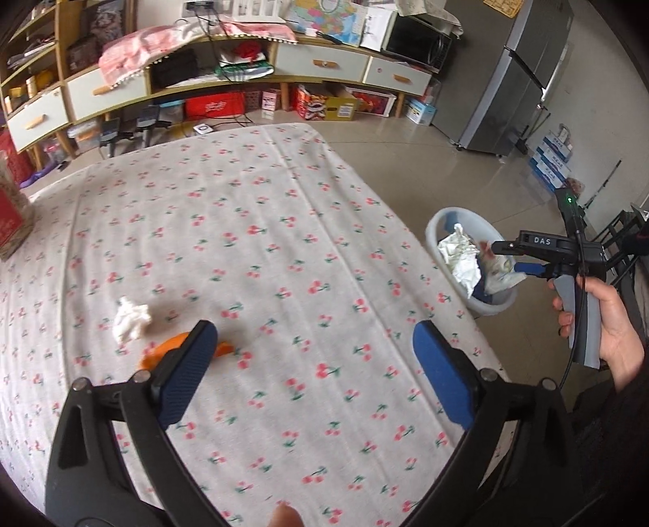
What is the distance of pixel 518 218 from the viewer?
1042 millimetres

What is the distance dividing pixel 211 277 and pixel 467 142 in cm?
164.2

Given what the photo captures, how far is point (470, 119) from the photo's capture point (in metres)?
1.140

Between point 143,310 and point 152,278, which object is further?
point 152,278

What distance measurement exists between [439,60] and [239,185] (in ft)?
4.909

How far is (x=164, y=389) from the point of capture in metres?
0.062

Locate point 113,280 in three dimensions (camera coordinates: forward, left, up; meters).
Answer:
(0.182, 0.193, -0.025)

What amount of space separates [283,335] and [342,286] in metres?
0.071

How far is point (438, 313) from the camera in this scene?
0.767 ft

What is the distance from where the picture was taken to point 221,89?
88.8 cm

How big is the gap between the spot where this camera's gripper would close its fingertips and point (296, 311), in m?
0.078

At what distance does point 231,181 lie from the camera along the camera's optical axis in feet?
0.913

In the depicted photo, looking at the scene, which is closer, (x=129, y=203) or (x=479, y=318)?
(x=129, y=203)

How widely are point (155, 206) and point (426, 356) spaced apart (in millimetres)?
289

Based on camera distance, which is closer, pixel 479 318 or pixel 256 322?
pixel 256 322

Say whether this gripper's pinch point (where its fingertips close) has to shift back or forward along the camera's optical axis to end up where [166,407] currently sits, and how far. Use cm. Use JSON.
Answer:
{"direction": "back", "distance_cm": 7.0}

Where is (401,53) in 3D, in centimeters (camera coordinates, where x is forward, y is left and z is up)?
(90.2, -44.5, 102.9)

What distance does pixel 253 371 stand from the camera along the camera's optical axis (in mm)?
171

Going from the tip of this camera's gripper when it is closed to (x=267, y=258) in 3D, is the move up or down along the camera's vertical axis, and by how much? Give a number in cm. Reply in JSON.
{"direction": "up", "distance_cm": 3.2}

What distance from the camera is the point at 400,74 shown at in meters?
1.041

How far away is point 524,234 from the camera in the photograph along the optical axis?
0.687 ft

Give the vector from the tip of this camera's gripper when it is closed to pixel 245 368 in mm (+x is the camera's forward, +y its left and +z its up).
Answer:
(40, 52, -52)

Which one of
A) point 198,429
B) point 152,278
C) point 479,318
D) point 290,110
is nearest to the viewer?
point 198,429

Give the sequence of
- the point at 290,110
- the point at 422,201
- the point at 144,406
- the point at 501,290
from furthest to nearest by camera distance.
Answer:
the point at 290,110
the point at 422,201
the point at 501,290
the point at 144,406

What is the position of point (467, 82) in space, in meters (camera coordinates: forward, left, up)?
(1.022, -0.928, 1.049)

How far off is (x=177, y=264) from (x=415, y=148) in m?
1.269

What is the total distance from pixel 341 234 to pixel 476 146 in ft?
5.321
